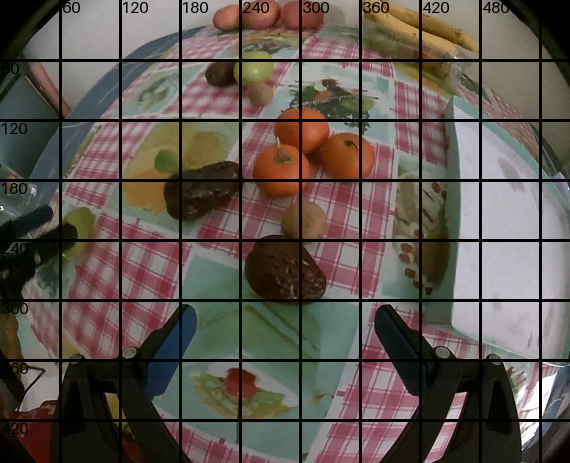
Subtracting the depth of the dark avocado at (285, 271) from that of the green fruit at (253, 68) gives 55 millimetres.
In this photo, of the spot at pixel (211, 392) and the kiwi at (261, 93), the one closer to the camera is the spot at pixel (211, 392).
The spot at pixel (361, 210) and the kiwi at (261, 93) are 139 millimetres apart.
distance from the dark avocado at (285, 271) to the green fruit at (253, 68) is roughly 200 millimetres
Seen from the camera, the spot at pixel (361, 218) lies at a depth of 143 millimetres.
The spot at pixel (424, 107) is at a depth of 173 millimetres.
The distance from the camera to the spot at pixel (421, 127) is 167 millimetres.
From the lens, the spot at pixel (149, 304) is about 131 millimetres away.
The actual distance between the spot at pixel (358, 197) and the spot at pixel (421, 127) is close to 125 millimetres.
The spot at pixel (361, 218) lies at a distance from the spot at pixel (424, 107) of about 176 millimetres.
